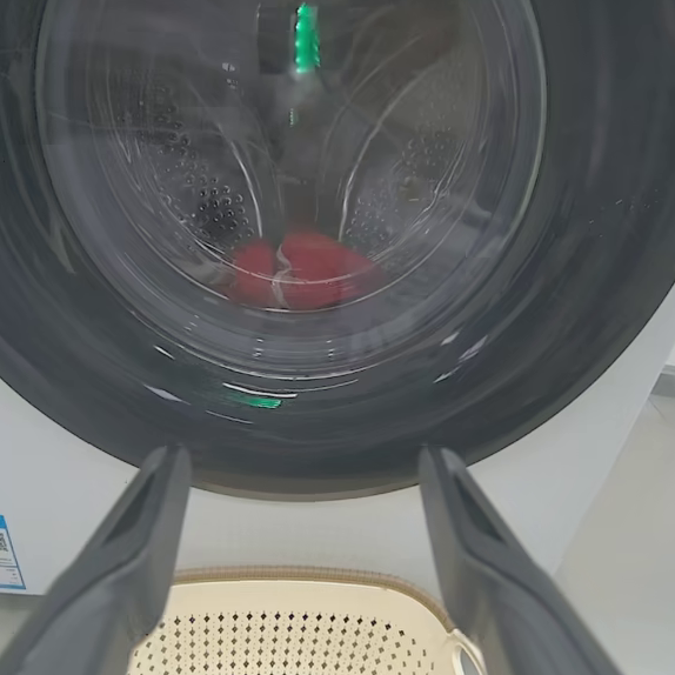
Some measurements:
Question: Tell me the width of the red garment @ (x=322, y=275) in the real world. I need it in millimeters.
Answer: 59 mm.

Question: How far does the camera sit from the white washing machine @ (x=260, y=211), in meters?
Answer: 0.425 m.

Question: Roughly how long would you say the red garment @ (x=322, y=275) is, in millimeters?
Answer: 112 mm.

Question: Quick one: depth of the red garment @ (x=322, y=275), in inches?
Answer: 17.6 in.

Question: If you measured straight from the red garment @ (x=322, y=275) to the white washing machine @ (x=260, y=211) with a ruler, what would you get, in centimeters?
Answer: 6.7 cm.

